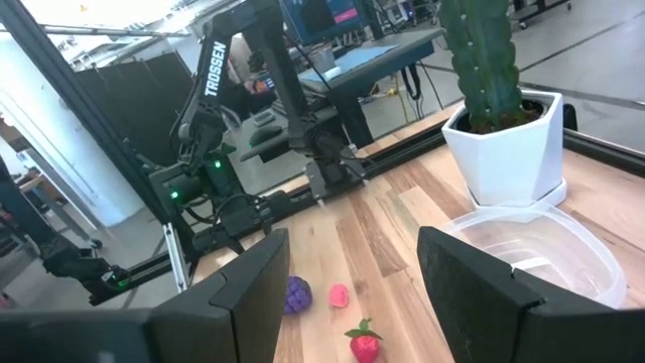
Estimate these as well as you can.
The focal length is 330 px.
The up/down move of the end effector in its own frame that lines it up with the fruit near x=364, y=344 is 23 centimetres down.
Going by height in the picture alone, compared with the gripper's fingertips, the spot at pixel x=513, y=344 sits lower.
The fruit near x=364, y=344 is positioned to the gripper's right.
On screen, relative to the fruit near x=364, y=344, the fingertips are higher.
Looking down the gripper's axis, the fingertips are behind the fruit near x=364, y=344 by 18 centimetres.
